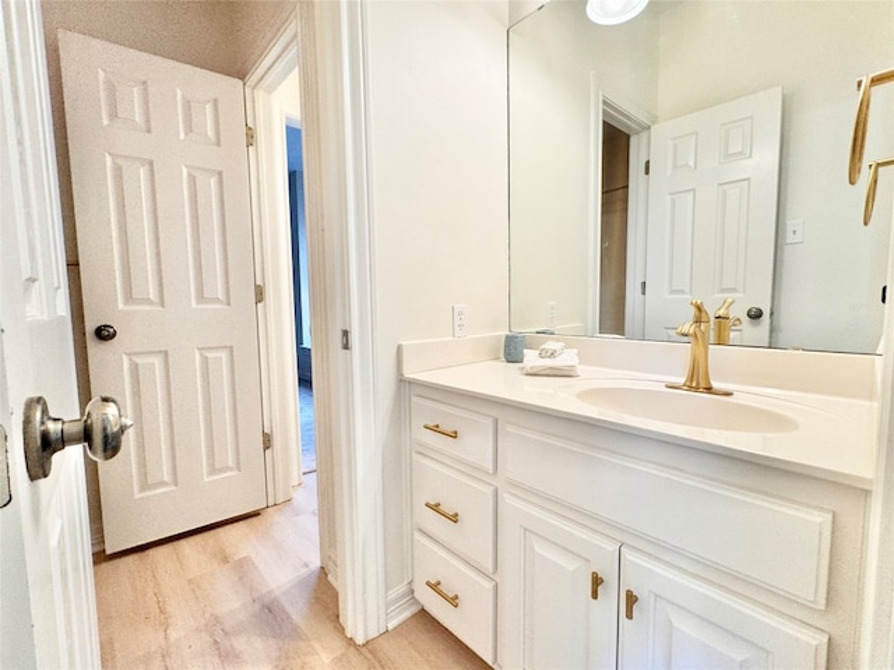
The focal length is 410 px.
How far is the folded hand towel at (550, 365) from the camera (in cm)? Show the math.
Opposite edges: (522, 362), (579, 362)
Real size ≈ 17.2 cm
Size in the image = 579 - 522 = 57 px
Distance = focal length × real size / size in the image = 410 × 17.2 / 57 = 123.7 cm
